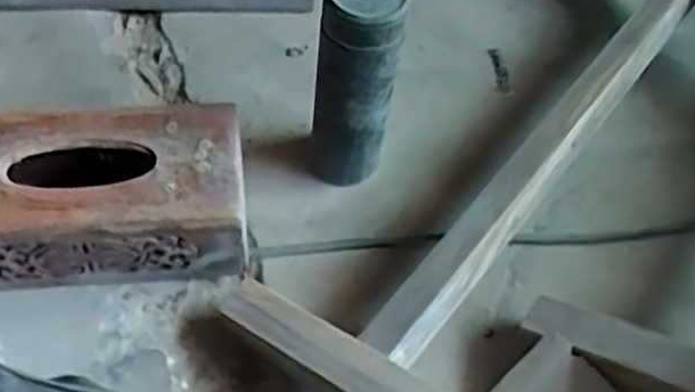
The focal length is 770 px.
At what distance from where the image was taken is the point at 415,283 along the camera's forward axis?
2.055ft

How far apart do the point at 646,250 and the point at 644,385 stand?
17.6 centimetres

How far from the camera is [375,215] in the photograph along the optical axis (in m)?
0.75

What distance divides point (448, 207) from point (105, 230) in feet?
1.03

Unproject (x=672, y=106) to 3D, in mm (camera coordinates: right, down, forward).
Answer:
(361, -100, 874)

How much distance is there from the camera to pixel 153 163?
640mm

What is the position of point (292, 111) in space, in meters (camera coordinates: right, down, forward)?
(-0.058, -0.089, 0.802)

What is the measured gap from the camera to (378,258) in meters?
0.71

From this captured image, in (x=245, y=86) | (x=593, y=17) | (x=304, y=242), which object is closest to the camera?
(x=304, y=242)

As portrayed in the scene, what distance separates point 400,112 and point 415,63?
7.4 centimetres

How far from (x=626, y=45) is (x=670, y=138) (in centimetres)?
12.1

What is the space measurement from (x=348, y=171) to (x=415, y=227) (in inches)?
3.29

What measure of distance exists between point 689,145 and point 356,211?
38.0 centimetres

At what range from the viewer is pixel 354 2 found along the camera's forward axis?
1.936ft

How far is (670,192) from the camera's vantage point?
0.81m

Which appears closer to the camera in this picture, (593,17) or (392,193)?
(392,193)

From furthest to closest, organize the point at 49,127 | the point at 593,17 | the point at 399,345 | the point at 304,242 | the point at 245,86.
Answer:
the point at 593,17, the point at 245,86, the point at 304,242, the point at 49,127, the point at 399,345

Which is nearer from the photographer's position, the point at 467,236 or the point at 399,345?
the point at 399,345

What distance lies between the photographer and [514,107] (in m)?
0.85

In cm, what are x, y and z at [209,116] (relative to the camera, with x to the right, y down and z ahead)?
(-12.1, -6.9, 66.7)

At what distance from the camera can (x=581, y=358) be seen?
633 mm

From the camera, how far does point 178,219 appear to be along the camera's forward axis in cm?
61.0
